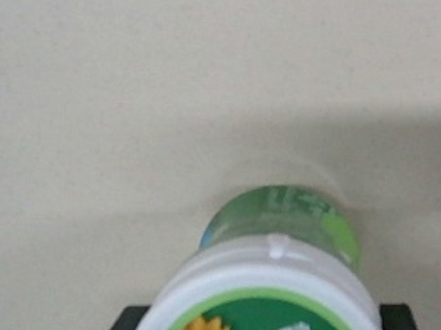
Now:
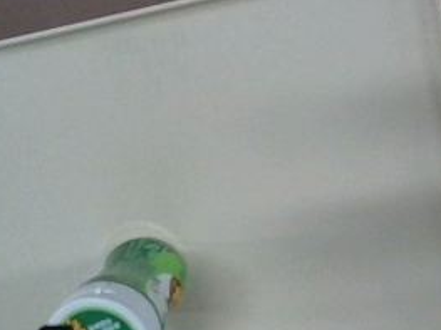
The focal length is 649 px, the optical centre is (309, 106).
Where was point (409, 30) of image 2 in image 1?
out of view
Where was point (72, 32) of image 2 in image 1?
out of view
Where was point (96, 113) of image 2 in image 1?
out of view
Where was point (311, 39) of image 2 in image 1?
out of view
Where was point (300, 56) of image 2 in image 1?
out of view
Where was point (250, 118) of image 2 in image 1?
out of view
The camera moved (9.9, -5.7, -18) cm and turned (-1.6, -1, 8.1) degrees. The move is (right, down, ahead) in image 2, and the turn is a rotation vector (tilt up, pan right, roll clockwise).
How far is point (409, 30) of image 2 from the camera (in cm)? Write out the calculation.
Same point in image 1: out of view, so can't triangulate
Estimated depth ≈ 36.3 cm
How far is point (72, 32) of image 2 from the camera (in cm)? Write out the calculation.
Same point in image 1: out of view, so can't triangulate
Estimated depth ≈ 37.2 cm
